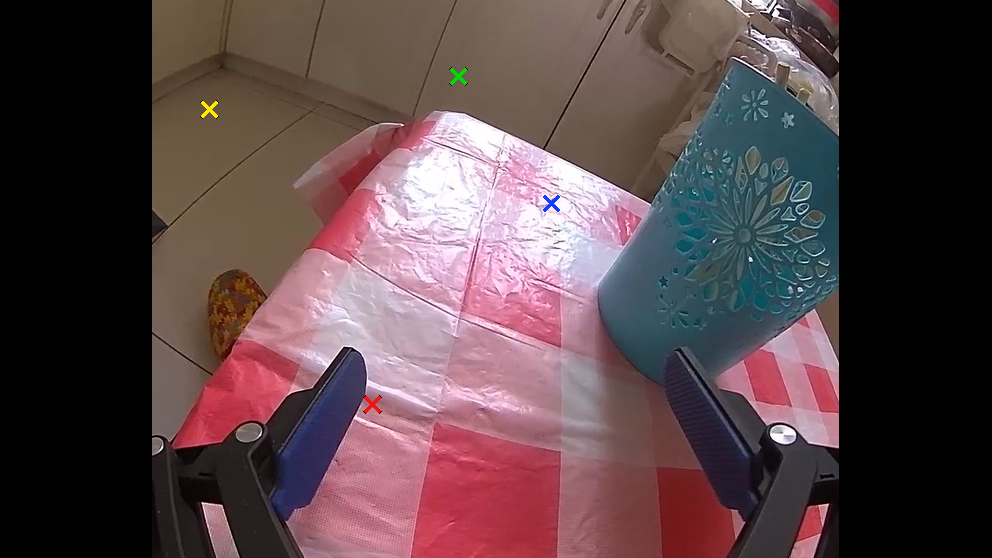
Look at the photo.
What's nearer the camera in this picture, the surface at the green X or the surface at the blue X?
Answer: The surface at the blue X
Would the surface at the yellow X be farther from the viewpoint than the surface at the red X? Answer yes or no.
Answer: Yes
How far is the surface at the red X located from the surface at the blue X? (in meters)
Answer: Approx. 0.199 metres
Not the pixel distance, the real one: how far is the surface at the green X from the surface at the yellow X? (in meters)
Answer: Approx. 0.729 metres
